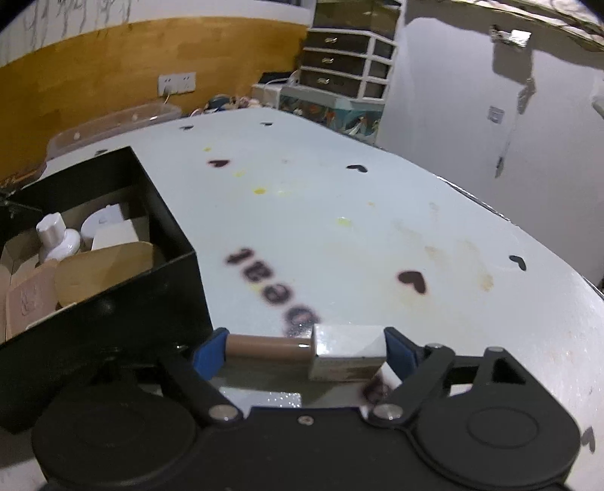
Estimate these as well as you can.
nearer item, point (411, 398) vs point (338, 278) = point (411, 398)
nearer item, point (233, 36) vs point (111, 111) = point (111, 111)
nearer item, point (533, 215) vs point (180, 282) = point (180, 282)
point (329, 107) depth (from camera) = 0.942 m
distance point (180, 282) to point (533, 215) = 1.112 m
